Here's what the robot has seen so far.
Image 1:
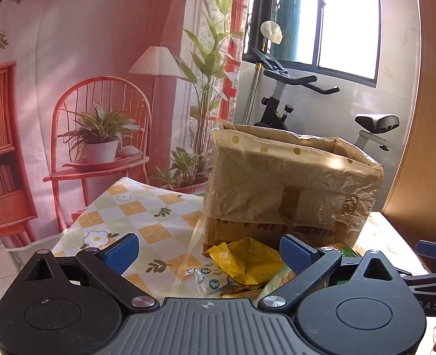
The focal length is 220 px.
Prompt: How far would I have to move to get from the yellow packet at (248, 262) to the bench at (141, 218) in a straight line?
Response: 28.7 cm

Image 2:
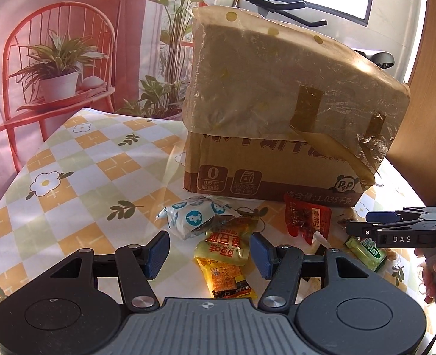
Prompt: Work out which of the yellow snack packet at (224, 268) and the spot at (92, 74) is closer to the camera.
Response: The yellow snack packet at (224, 268)

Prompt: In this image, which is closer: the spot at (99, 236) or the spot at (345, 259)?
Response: The spot at (345, 259)

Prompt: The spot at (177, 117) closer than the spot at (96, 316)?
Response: No

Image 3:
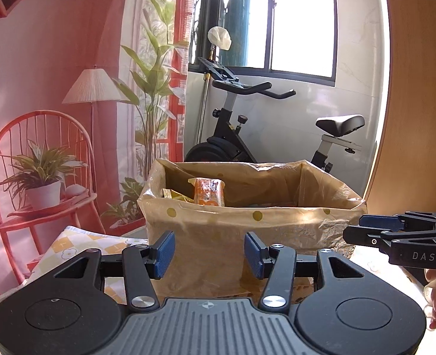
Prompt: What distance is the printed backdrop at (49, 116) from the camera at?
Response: 54.5 cm

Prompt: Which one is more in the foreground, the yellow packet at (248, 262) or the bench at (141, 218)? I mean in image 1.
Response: The yellow packet

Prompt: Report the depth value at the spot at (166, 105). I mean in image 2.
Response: 98.6 cm

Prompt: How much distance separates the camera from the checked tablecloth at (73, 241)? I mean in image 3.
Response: 45.5 cm

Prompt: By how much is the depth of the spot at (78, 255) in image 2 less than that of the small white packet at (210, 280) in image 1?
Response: 23.0 cm

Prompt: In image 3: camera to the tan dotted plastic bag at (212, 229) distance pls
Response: 22.6 cm

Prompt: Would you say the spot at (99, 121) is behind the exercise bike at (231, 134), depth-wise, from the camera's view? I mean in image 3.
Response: No

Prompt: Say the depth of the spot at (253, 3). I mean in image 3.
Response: 135.9 cm

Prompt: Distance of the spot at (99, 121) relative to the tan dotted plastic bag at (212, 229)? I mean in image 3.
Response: 69.7 cm

